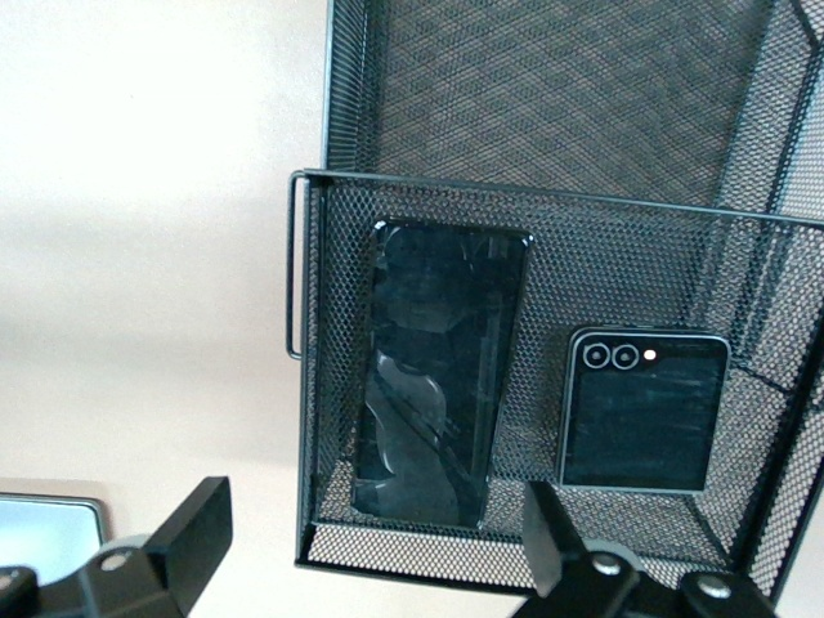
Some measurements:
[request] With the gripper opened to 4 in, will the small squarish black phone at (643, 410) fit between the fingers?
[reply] yes
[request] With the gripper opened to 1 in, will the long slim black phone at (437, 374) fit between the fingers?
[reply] no
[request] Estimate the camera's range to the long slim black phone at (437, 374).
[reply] 24.5 cm
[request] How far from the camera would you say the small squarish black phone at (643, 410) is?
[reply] 23.3 cm
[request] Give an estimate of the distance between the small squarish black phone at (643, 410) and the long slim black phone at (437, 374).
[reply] 9.8 cm
